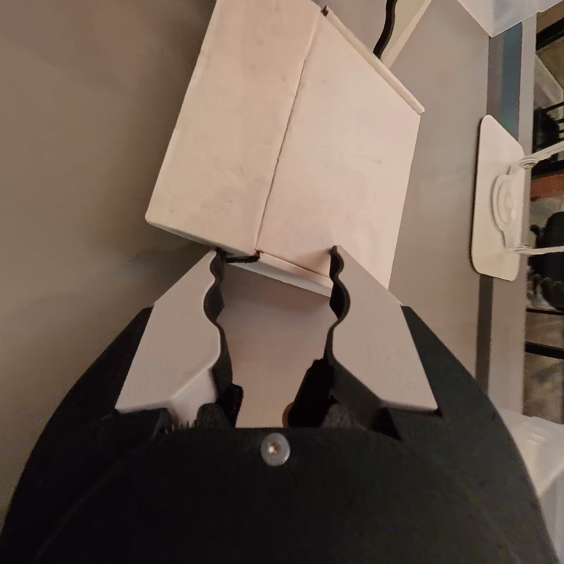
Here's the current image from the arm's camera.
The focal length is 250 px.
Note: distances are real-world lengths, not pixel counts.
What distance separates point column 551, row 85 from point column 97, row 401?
451.1 centimetres
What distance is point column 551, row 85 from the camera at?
271.8 centimetres
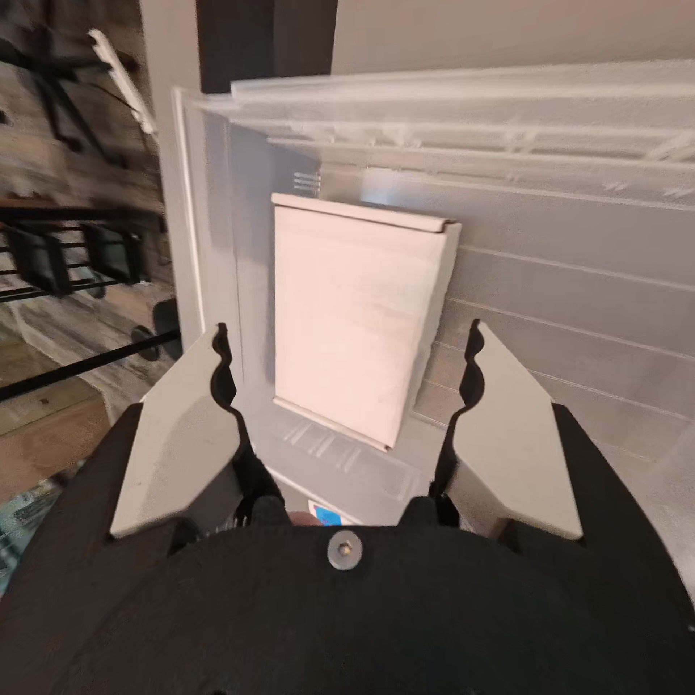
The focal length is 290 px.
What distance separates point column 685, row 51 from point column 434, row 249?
12.7 centimetres
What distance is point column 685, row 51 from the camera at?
12.3 centimetres
